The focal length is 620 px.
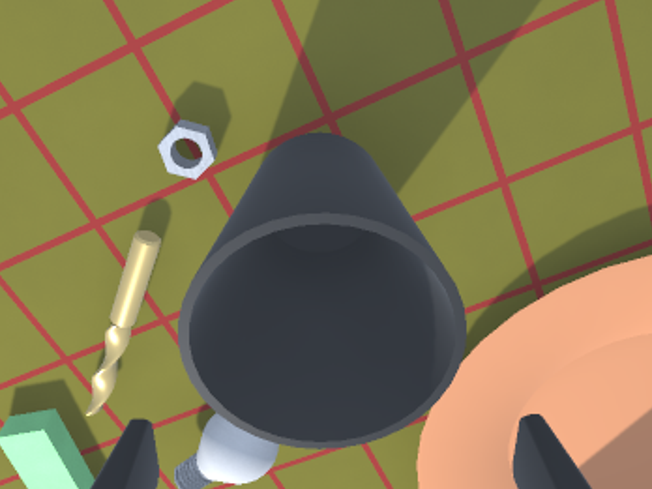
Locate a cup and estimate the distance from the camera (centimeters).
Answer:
(321, 304), 24.0 centimeters

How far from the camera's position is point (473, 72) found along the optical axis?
0.788ft

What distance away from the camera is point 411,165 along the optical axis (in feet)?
0.843

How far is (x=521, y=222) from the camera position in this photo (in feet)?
0.884

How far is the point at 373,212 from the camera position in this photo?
158mm

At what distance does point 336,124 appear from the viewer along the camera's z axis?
9.78 inches

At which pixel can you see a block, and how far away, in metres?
(47, 461), 0.309 metres

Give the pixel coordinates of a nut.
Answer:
(182, 163)

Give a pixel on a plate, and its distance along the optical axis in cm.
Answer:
(636,414), 31.7 cm

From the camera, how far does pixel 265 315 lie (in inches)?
8.77

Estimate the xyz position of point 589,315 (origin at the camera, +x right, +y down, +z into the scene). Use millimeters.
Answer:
(119, 32, 279)

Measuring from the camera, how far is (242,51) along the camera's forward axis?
235mm

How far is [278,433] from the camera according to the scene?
185 millimetres

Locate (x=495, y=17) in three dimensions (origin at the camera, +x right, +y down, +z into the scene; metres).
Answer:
(0.062, -0.083, 0.231)

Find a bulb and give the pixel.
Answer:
(225, 458)
